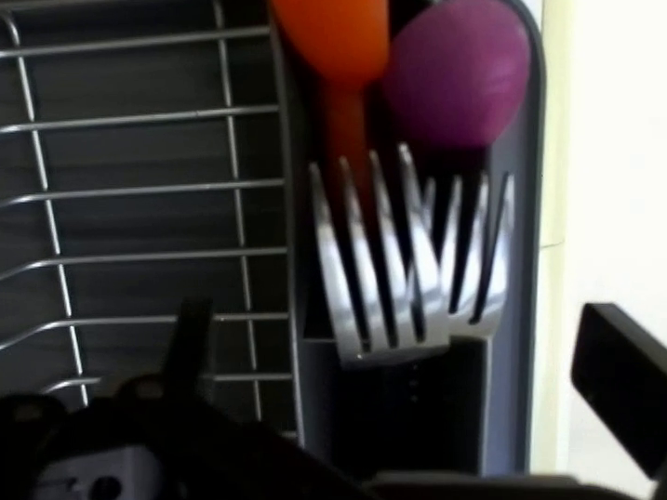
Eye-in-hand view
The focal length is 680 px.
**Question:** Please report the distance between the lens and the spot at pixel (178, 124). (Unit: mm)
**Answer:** 286 mm

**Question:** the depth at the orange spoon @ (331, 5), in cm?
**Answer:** 15 cm

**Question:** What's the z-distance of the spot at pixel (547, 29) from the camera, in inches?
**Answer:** 13 in

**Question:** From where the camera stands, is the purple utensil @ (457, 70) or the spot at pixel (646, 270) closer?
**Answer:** The purple utensil @ (457, 70)

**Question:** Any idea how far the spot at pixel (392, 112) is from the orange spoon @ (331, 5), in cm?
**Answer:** 4 cm

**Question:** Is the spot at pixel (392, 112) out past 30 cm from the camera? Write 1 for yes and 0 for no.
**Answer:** 0

